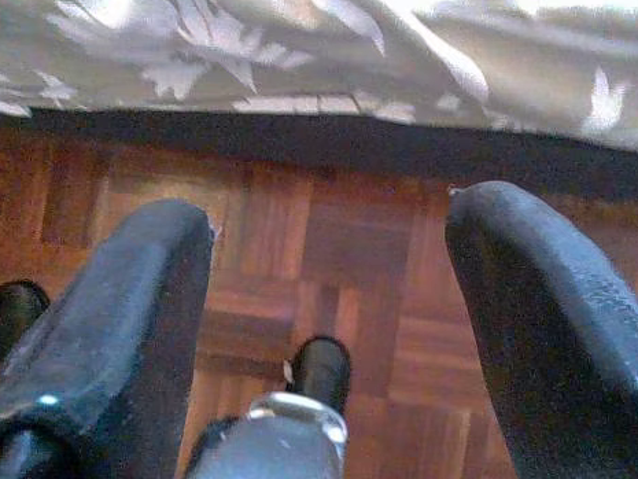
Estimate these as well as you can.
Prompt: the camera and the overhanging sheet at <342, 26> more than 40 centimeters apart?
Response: No

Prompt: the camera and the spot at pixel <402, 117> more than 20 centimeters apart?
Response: Yes

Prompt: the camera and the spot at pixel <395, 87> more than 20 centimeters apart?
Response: Yes

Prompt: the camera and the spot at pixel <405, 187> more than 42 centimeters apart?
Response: Yes

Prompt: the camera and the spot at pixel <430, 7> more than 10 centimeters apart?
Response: Yes

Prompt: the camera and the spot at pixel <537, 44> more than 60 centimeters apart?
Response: No

